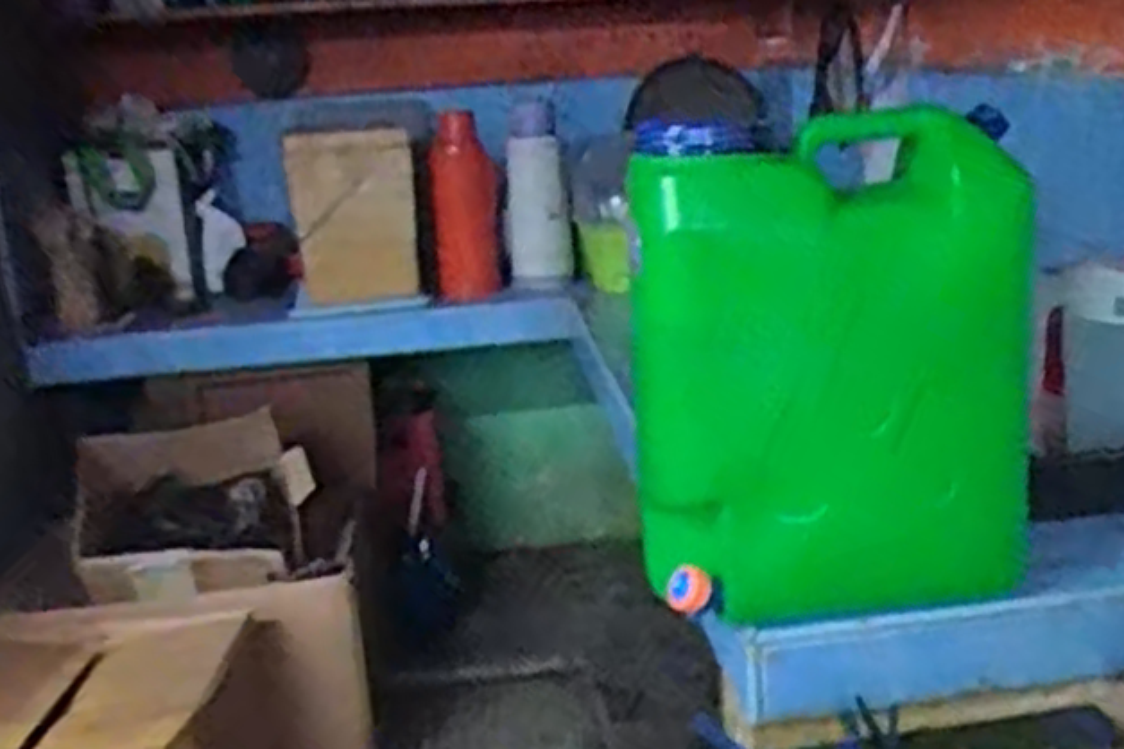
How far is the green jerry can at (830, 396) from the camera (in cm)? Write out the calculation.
Endpoints: (821, 115), (821, 619)
Real size ≈ 41.9 cm
Size in the image = 619 − 115 = 504 px
Focal length ≈ 1200 px
Distance from the camera = focal length × real size ÷ size in the image = 1200 × 41.9 ÷ 504 = 99.8 cm
